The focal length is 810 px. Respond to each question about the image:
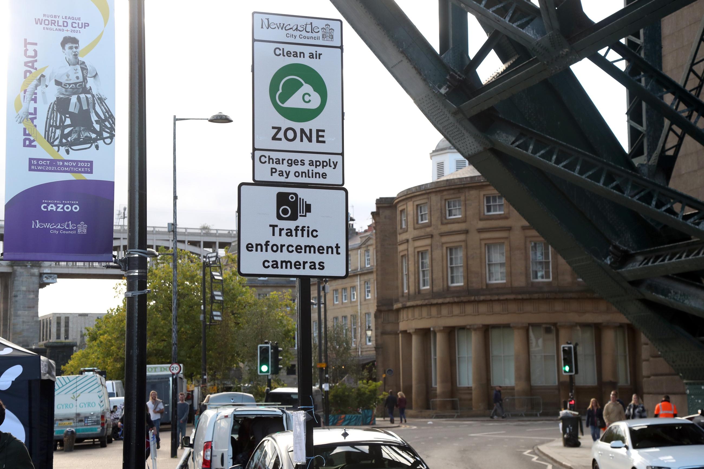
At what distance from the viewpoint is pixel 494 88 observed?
39.5ft

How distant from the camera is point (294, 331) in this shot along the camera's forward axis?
6103 cm

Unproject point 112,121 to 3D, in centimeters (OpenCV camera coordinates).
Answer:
(-277, -131, 940)

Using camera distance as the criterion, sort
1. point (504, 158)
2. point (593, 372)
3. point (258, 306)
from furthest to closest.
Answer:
point (258, 306) → point (593, 372) → point (504, 158)

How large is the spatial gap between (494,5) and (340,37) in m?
6.87

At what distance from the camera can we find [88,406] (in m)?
29.5

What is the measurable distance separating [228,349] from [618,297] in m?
43.8

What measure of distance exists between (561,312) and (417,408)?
11.0 metres

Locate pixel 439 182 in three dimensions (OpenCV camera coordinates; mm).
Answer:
(5563, -3274, 51531)

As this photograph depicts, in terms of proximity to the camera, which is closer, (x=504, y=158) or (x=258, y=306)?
(x=504, y=158)

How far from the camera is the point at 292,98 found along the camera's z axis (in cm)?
567

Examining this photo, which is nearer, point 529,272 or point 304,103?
point 304,103

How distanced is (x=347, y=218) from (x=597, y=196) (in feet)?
32.9

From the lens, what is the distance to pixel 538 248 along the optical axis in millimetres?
49625

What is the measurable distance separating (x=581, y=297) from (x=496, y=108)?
3706cm

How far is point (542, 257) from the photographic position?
49469 mm

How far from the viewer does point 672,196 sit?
1223 cm

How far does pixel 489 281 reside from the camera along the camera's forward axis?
164 ft

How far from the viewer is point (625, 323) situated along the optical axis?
49938 millimetres

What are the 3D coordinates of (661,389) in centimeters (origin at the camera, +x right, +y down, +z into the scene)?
(831, 417, 2186)

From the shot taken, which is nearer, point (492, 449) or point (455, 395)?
point (492, 449)

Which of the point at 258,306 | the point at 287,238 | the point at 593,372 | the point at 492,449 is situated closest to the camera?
the point at 287,238

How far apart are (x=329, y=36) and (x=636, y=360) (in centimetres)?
4870
